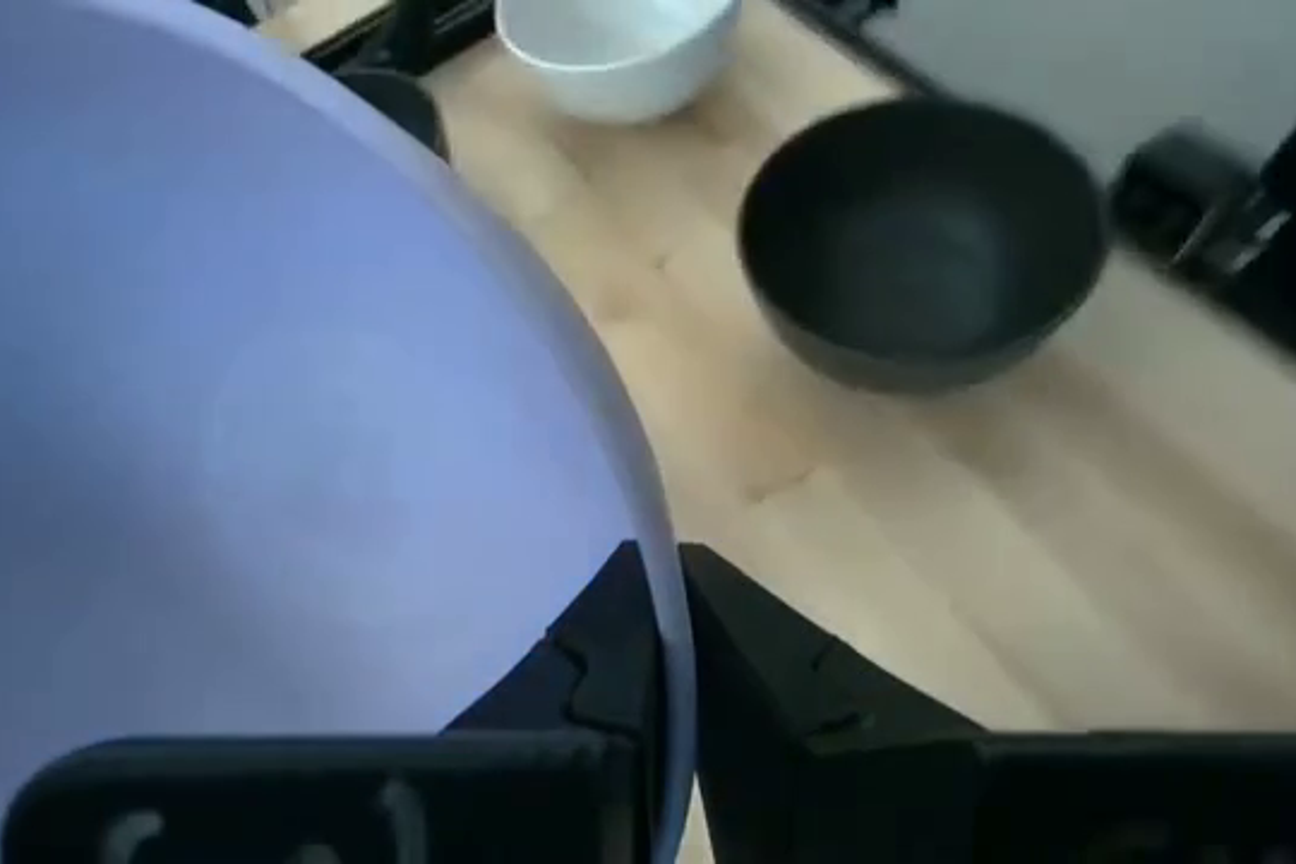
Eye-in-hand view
The black bowl at <920, 224> is approximately 0.146 m in width.
In this image, the depth of the white bowl at <618, 82> is roughly 0.440 m.
By my estimate, the black bowl at <920, 224> is 0.389 m from the camera.
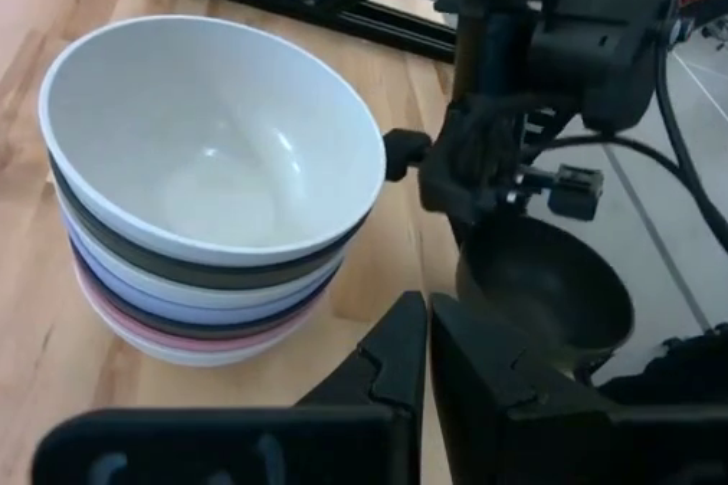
The white bowl at <215, 140> is approximately 0.147 m in width.
In this image, the depth of the black bowl at <534, 278> is roughly 0.363 m.
By my estimate, the white bowl at <215, 140> is 0.287 m from the camera.
